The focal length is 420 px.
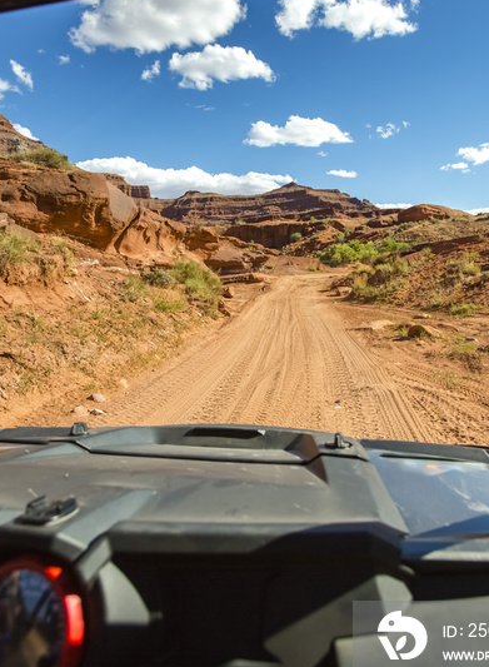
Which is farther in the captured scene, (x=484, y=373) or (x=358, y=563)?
(x=484, y=373)

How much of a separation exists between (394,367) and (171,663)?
710cm

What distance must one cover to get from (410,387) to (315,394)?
4.93 feet

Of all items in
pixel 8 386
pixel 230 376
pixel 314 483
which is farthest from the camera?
pixel 230 376

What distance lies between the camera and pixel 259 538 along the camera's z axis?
1032 mm

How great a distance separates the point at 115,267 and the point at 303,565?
11.9 meters

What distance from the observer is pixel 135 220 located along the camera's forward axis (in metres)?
15.6

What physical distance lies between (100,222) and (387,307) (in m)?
9.97

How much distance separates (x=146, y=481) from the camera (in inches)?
59.1

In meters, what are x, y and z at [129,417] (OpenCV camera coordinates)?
(-1.48, 1.07, 5.70)

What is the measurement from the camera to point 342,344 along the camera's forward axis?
942 centimetres

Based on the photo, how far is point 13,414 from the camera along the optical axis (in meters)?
5.68

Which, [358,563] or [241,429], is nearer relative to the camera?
[358,563]

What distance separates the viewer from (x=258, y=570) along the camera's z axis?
3.41 ft

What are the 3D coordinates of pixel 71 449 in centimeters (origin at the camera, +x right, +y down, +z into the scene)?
(-77, 52, 201)

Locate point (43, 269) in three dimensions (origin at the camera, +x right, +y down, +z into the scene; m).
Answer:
(-3.78, -1.23, 8.19)

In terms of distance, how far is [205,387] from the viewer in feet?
22.5

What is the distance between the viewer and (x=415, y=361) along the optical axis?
7.80m

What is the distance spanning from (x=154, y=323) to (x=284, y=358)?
128 inches

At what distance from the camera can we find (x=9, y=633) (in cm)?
88

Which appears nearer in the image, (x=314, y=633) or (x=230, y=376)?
(x=314, y=633)

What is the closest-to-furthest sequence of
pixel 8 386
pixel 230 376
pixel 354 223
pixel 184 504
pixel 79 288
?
pixel 184 504
pixel 8 386
pixel 230 376
pixel 79 288
pixel 354 223

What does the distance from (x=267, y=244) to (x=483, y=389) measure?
194 feet
